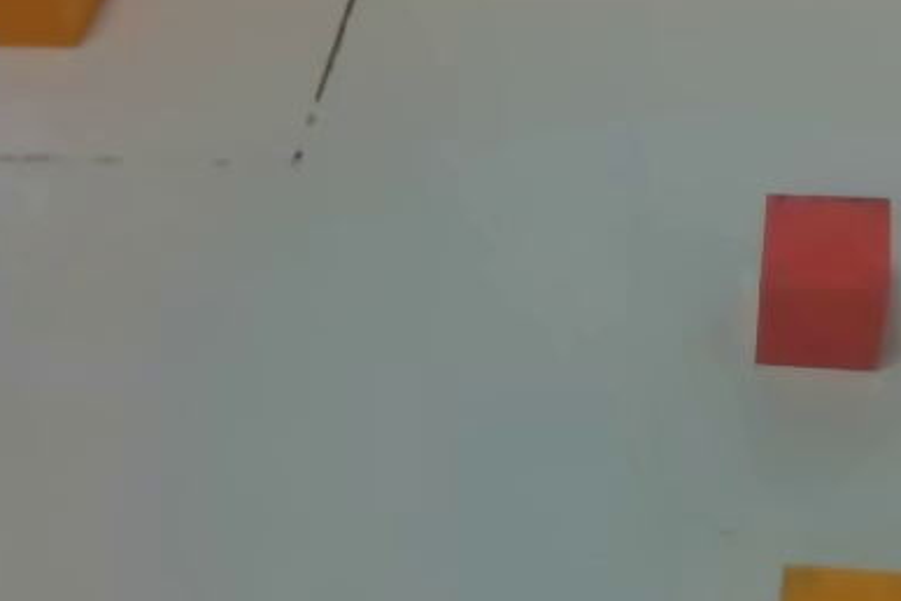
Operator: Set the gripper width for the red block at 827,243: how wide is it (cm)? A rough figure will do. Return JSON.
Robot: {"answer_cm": 4}
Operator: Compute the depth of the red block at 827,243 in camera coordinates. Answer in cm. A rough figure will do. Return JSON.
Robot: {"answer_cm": 45}
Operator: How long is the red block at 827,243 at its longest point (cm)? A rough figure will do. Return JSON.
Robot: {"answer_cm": 6}
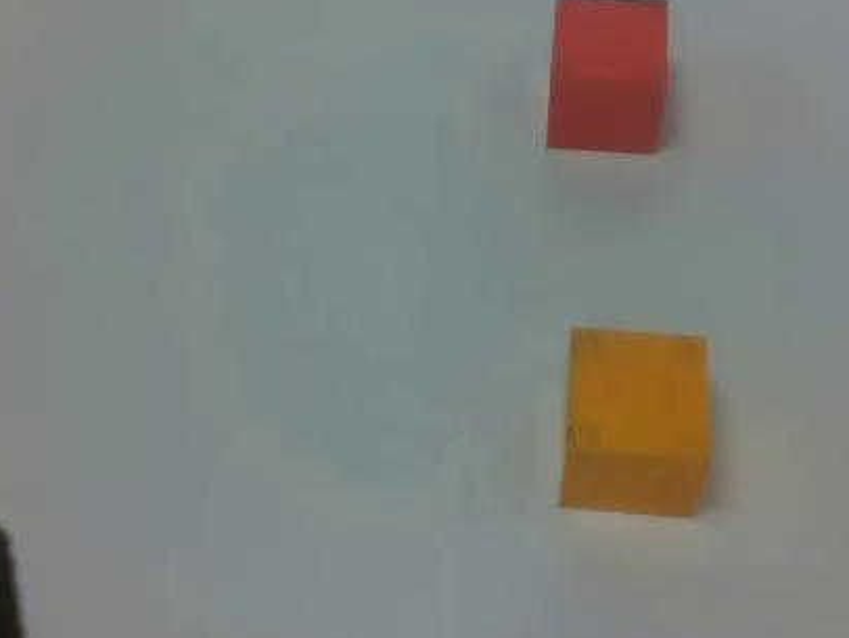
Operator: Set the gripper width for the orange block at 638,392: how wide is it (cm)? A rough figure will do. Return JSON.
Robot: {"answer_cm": 4}
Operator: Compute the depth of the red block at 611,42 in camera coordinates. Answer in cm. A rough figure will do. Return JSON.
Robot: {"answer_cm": 45}
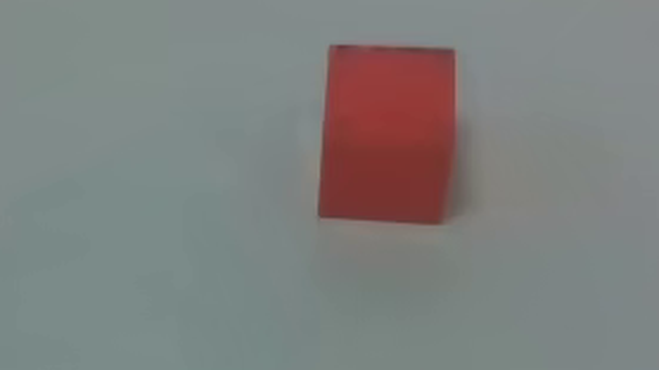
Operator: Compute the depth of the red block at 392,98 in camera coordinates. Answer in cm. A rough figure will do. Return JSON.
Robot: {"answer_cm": 45}
